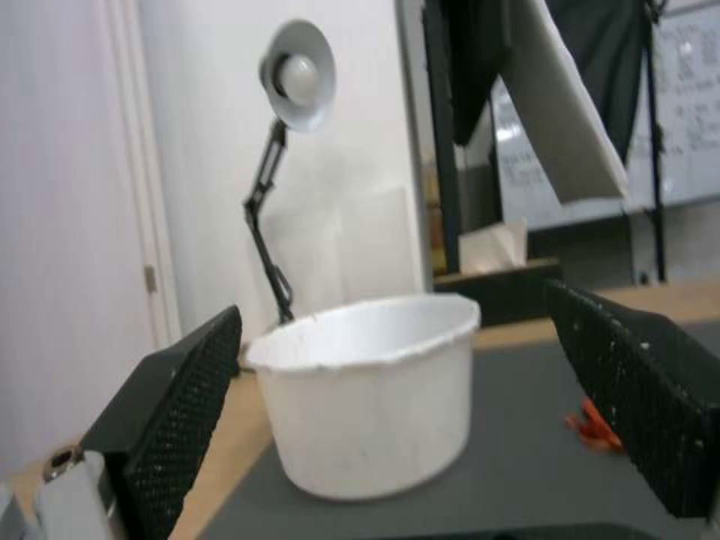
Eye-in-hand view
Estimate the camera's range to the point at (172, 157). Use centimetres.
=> 101.1 centimetres
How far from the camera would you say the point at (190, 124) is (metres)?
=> 1.003 metres
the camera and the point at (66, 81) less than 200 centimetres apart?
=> Yes
